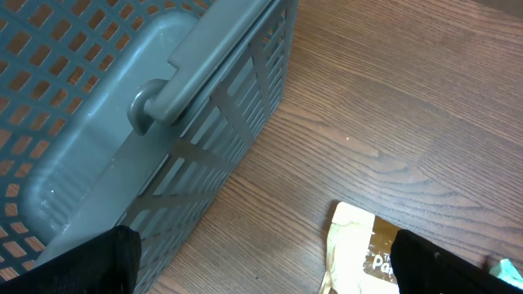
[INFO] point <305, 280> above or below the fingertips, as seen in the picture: below
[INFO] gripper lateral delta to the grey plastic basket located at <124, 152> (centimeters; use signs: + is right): -6.1
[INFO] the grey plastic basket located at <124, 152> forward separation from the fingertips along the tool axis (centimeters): 3.4
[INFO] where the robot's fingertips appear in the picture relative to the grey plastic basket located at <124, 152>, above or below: below
